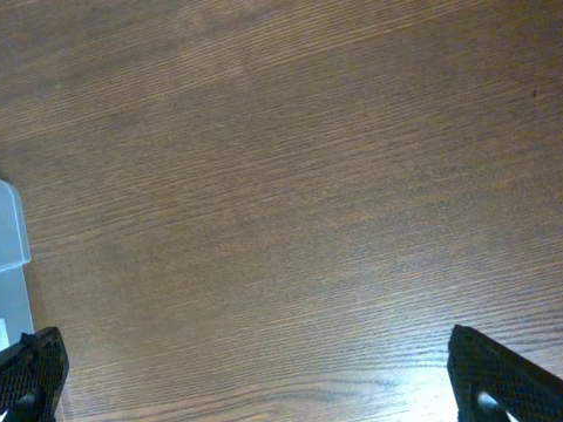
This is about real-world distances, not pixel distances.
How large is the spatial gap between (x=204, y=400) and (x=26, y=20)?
359mm

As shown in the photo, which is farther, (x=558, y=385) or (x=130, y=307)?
(x=130, y=307)

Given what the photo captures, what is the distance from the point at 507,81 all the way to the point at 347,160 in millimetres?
140

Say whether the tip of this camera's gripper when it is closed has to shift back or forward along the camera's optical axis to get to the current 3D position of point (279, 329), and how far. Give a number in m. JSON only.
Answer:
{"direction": "forward", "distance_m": 0.213}

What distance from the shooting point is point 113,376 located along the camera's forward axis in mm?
304

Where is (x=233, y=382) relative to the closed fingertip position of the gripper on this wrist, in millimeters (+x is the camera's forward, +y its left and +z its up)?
(211, 31, -105)

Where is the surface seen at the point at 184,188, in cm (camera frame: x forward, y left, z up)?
(30.9, 8.1, 1.9)

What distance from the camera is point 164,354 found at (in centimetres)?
30.5

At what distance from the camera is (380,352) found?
1.012ft

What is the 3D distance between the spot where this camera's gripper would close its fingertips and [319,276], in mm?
219

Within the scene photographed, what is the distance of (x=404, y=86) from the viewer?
1.032 ft

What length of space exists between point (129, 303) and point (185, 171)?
11.9cm

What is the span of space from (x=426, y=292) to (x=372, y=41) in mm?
206

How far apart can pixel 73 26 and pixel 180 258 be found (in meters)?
0.221

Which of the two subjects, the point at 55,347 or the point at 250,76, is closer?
the point at 55,347

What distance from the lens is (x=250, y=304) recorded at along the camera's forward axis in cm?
30.8

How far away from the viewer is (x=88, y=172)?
30.8cm

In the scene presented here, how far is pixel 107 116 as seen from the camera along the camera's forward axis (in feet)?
1.016

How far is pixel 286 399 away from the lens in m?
0.306

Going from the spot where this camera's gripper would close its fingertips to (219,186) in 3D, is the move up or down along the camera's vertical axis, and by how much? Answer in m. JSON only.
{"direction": "up", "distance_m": 0.054}

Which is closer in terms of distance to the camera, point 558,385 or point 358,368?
point 558,385

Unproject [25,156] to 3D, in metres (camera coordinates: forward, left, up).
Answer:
(0.308, 0.221, 0.047)

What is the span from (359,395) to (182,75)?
0.298 m

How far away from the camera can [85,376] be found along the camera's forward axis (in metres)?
0.304

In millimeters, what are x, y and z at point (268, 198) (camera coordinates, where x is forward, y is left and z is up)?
(310, 12, 10)
